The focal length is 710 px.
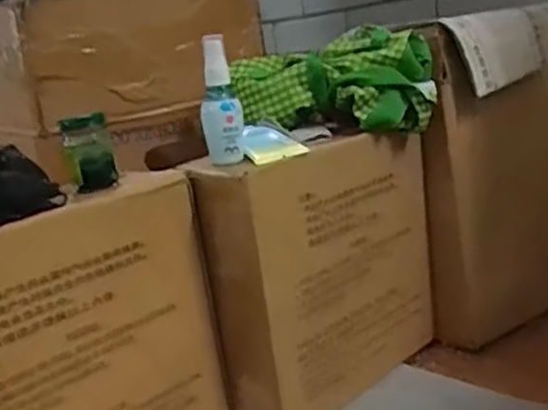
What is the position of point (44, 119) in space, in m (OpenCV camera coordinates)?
(-0.273, -0.102, 0.843)

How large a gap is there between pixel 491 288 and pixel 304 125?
30.0 cm

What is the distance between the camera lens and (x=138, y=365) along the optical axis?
65.2 centimetres

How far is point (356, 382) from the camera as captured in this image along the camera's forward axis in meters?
0.78

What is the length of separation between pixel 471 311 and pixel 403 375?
4.60 inches

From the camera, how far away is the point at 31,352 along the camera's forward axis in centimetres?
57.1

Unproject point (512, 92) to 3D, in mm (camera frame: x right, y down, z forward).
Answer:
(287, -135, 866)

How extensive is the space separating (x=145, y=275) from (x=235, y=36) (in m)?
0.41

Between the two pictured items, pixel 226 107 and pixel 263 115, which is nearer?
pixel 226 107

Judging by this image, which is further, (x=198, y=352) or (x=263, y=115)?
(x=263, y=115)

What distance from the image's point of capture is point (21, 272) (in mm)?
554

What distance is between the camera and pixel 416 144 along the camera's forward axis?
2.682 ft

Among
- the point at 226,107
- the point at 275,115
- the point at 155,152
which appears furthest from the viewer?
the point at 155,152

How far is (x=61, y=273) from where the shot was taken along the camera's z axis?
22.85 inches

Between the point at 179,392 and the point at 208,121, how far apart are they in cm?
26.1

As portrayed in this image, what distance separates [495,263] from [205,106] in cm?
40.8

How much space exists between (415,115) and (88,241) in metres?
0.37

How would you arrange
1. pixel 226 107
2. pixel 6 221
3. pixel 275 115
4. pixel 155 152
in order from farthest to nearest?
pixel 155 152 > pixel 275 115 > pixel 226 107 > pixel 6 221

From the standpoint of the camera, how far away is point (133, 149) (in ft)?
2.82

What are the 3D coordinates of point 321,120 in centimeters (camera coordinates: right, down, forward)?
(5.8, -10.2, 85.9)

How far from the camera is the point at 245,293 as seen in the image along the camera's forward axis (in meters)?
0.68

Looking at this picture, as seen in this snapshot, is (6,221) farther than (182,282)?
No

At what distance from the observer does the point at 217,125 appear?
2.193ft
